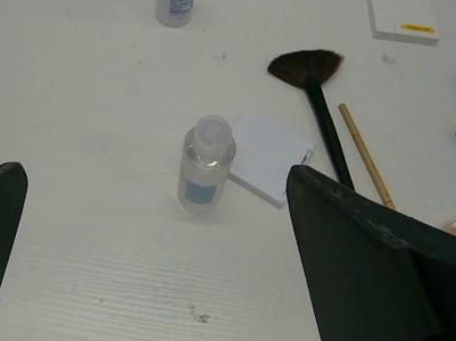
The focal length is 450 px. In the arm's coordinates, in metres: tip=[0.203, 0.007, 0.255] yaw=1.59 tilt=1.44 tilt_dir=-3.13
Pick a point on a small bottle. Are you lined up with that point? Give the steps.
Small bottle: at (206, 166)
Where the gripper would land if lowered straight down: (153, 306)
Error right in the picture: about 0.037 m
Error up in the picture: about 0.083 m
Picture right, in the arm's axes = (cos(yaw), sin(yaw)) = (cos(1.59), sin(1.59)) = (-0.019, 1.000)
Picture up, in the arm's axes = (-sin(yaw), cos(yaw)) = (-1.000, -0.019)
Move = error right * picture right + error up * picture up = 0.037 * (-0.019, 1.000) + 0.083 * (-1.000, -0.019) = (-0.084, 0.035) m
Goal = tip + move = (0.203, 0.007) + (-0.084, 0.035) = (0.119, 0.042) m
Length of the move = sqrt((-0.084)^2 + 0.035^2) = 0.091 m
Lined up (within 0.02 m)? 0.091 >= 0.02, so no
